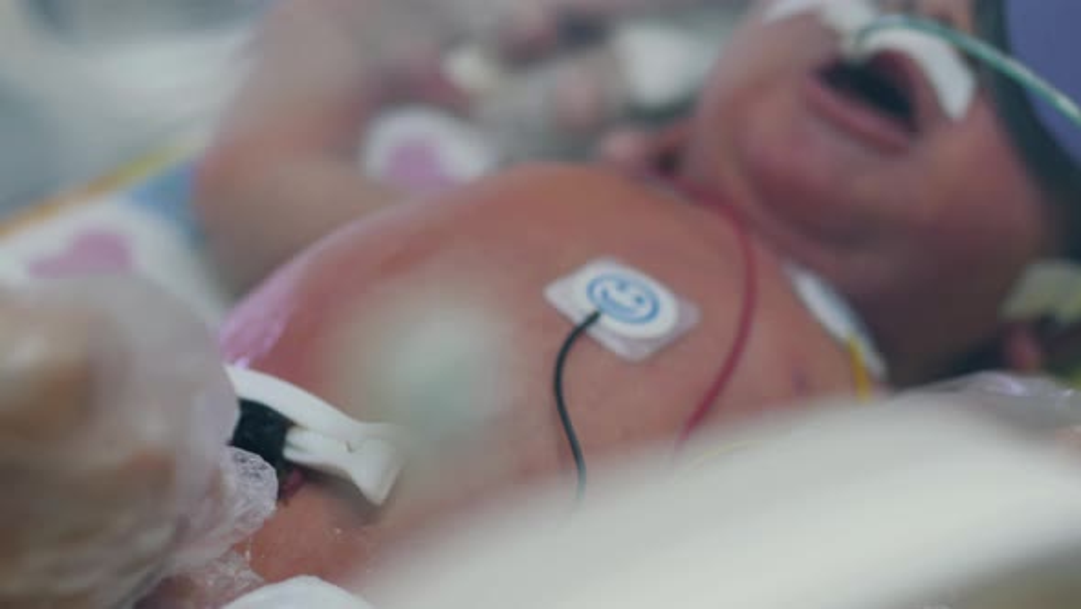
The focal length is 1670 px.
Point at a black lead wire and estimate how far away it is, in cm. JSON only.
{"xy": [563, 400], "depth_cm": 29.5}
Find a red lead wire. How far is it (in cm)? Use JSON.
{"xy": [742, 318], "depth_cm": 33.0}
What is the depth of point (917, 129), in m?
0.355
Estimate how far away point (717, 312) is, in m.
0.328
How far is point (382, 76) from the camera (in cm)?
43.3
